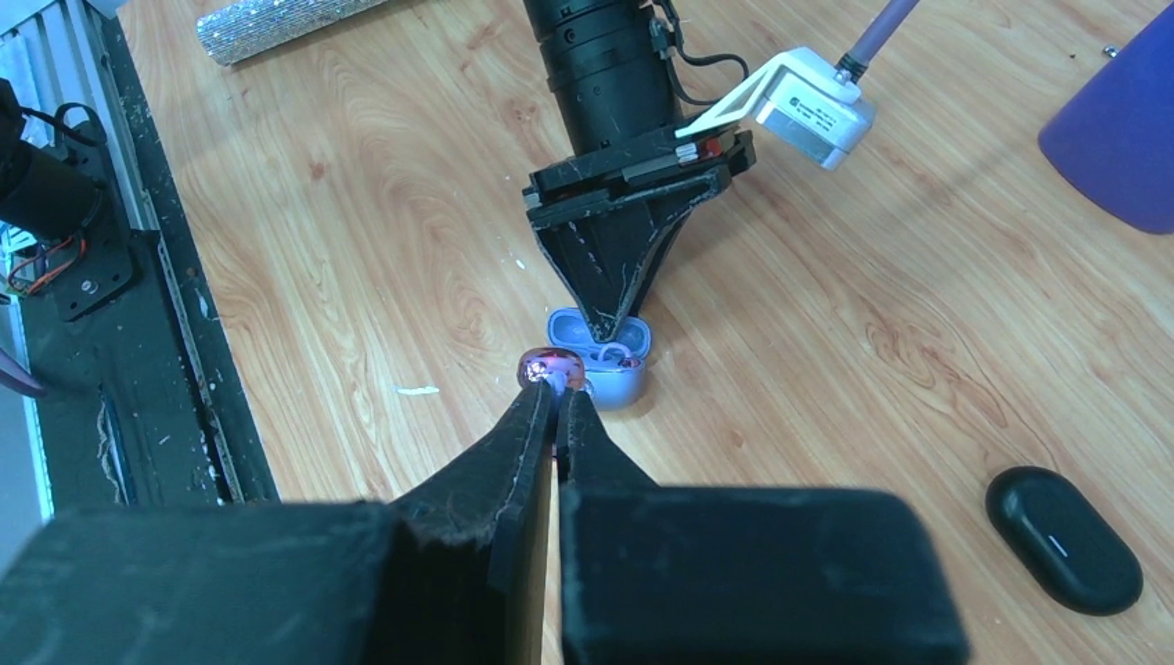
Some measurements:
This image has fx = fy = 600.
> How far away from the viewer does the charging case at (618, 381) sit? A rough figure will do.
About 32cm
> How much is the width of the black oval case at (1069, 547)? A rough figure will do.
About 4cm
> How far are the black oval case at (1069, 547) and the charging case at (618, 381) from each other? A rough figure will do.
About 22cm
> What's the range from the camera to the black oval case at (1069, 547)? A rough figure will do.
About 26cm
